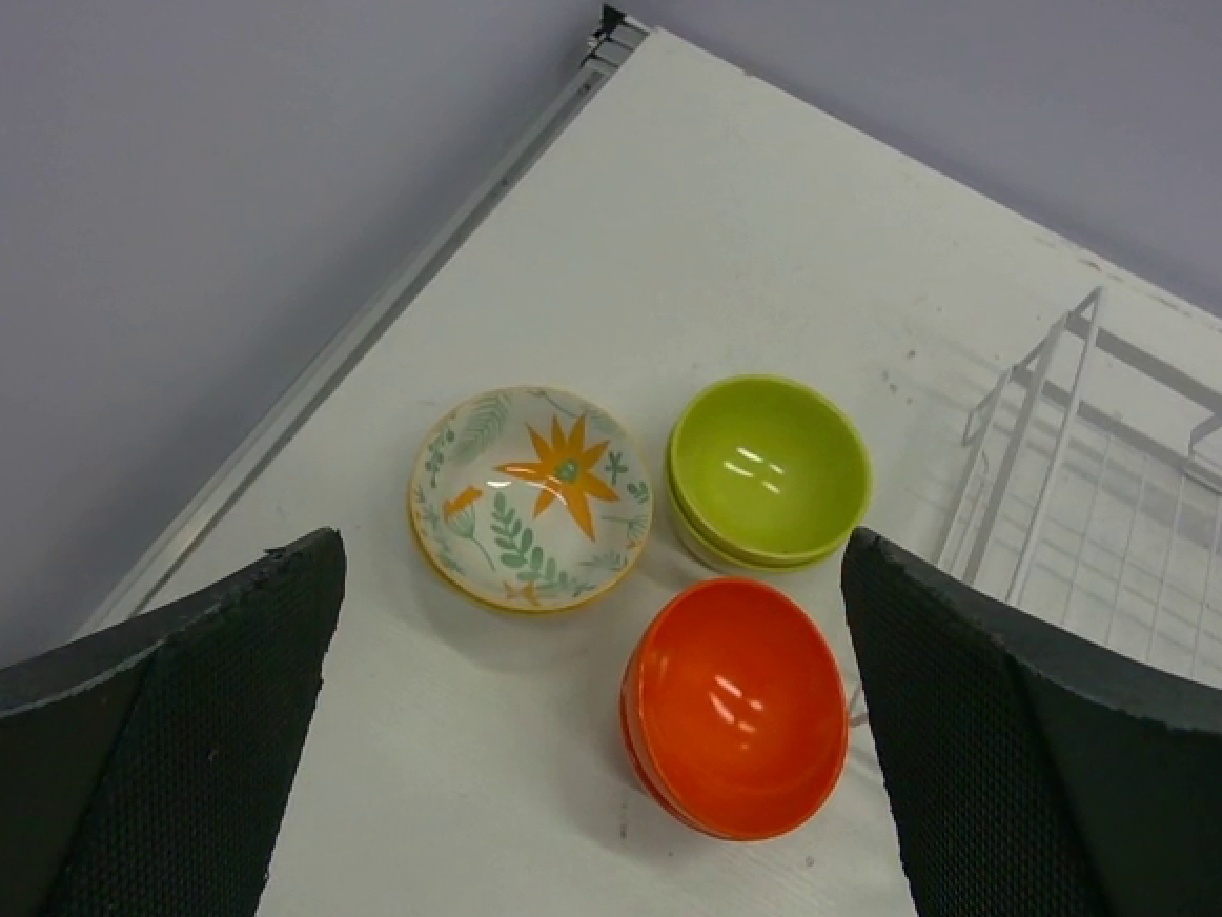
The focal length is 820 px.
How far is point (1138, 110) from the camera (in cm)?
60.3
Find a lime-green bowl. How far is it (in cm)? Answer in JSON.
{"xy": [768, 470], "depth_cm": 47.8}
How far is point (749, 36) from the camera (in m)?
0.689
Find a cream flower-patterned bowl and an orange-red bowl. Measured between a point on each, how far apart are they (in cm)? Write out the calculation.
Cream flower-patterned bowl: at (535, 493), depth: about 45.6 cm
Orange-red bowl: at (737, 705), depth: about 40.8 cm
Gap across the image: about 14.8 cm
Depth gap = 45.6 - 40.8 = 4.8 cm
Straight-line distance = sqrt(gap across the image^2 + depth gap^2) = sqrt(14.8^2 + 4.8^2) = 15.6 cm
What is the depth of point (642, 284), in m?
0.569
